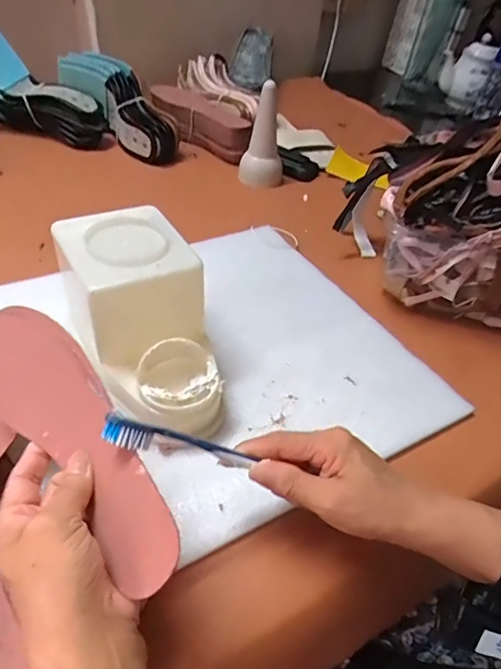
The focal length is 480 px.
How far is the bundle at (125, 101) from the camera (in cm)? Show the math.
Opposite edges: (69, 52), (173, 160)
Physical span ≈ 24.3 cm
Span in pixels = √((173 − 69)² + (160 − 52)²) = 150 px
Depth = focal length × physical span ÷ span in pixels = 480 × 24.3 ÷ 150 = 77.8 cm
